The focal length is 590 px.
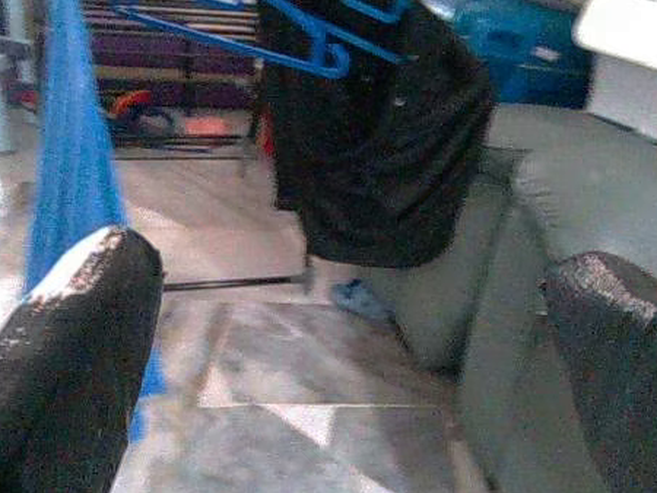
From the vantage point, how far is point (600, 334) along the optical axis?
8.6 cm

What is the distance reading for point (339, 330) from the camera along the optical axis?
1246mm

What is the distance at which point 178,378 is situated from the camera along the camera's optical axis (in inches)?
42.24

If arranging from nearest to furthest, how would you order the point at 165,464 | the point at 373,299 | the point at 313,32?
the point at 313,32
the point at 165,464
the point at 373,299

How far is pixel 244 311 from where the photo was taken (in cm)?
125.5

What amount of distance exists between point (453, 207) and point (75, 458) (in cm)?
79.0

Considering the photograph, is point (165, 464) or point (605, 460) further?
point (165, 464)

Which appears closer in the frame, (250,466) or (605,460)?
(605,460)

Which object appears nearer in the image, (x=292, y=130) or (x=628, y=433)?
(x=628, y=433)

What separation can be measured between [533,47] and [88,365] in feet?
3.467

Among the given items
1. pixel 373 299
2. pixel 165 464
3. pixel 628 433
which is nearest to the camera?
pixel 628 433

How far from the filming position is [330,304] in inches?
51.85

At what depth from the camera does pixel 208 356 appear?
3.704 feet

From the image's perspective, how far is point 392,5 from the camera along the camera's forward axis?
74.8 centimetres

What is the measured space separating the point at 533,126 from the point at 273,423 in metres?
0.638

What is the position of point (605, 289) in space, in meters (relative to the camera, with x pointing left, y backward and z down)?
(-0.040, -0.088, 0.006)

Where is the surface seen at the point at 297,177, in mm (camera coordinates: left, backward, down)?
(47, -875, -103)

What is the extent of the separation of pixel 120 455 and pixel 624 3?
0.997m

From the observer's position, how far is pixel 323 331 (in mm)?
1235

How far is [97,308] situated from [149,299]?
0.019m

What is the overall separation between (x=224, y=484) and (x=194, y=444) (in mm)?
90

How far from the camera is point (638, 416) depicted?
0.257 feet

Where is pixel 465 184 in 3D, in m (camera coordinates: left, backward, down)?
(-0.185, -0.816, -0.085)
